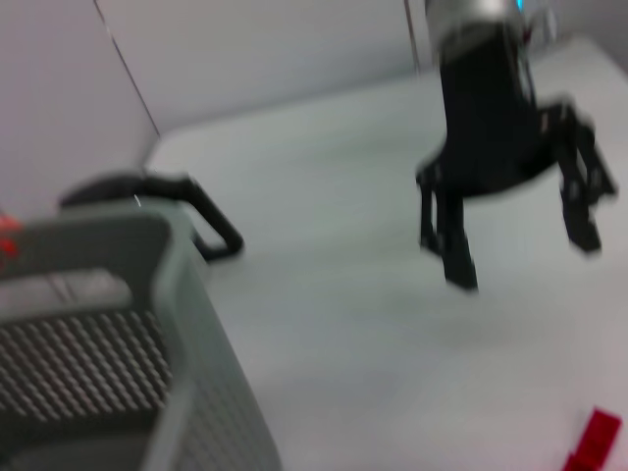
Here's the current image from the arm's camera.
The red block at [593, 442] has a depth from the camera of 13 in.
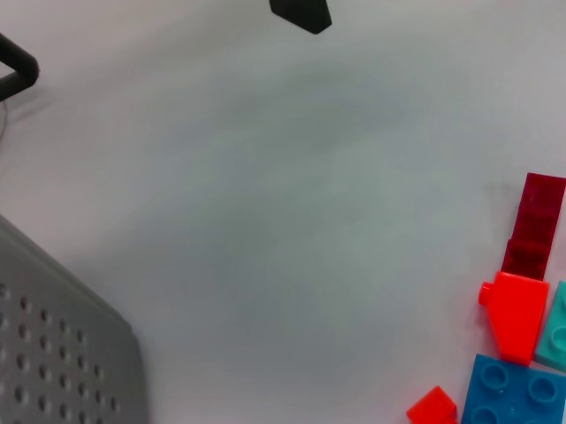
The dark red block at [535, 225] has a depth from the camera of 9 in.
